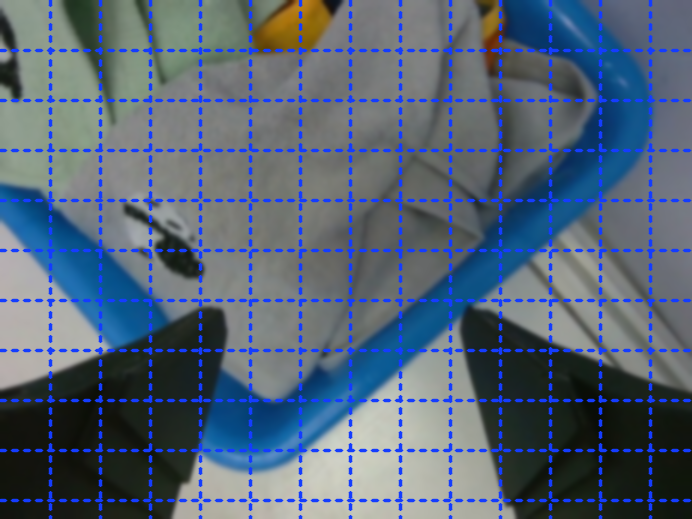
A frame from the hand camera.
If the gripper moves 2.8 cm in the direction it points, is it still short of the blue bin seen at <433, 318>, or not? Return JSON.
{"answer": true}
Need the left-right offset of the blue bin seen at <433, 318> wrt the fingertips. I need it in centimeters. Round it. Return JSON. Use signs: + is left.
{"left_cm": -5}
